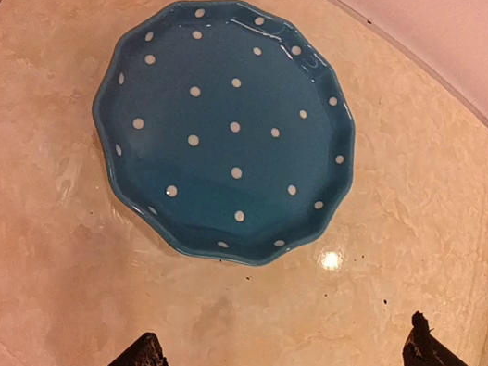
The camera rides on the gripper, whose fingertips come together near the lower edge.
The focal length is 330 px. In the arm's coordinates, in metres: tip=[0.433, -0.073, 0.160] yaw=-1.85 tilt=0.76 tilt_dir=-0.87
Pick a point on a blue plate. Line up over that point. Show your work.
Blue plate: pixel (223, 119)
Going straight down, the gripper lands at: (186, 287)
Offset right in the picture ~ 0.018 m
Offset up in the picture ~ 0.118 m
Picture right, in the arm's axes = (cos(yaw), sin(yaw)) = (cos(-1.85), sin(-1.85)) = (-0.276, -0.961)
Picture up, in the arm's axes = (-sin(yaw), cos(yaw)) = (0.961, -0.276)
Move = offset right * picture right + offset up * picture up = 0.018 * (-0.276, -0.961) + 0.118 * (0.961, -0.276) = (0.108, -0.050) m
Goal = tip + move = (0.433, -0.073) + (0.108, -0.050) = (0.541, -0.123) m
Length of the move = sqrt(0.108**2 + (-0.050)**2) = 0.119 m
Already lined up (within 0.02 m)? 0.119 >= 0.02, so no
